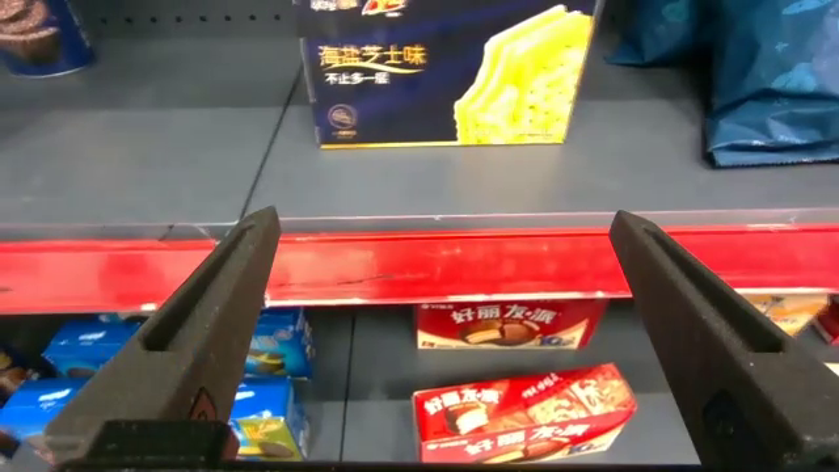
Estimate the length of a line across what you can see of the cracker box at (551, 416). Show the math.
Physical span ≈ 24.6 cm
Endpoints: (418, 435), (636, 404)
Span in the image = √((636 - 418)² + (435 - 404)²) = 220 px
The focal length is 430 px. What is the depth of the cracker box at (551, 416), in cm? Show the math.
Depth = focal length × physical span / span in the image = 430 × 24.6 / 220 = 48.1 cm
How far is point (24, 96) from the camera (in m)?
0.341
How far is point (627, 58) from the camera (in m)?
0.376
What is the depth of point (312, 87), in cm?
25.9
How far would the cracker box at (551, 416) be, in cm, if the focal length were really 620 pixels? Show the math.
Depth = focal length × physical span / span in the image = 620 × 24.6 / 220 = 69.3 cm
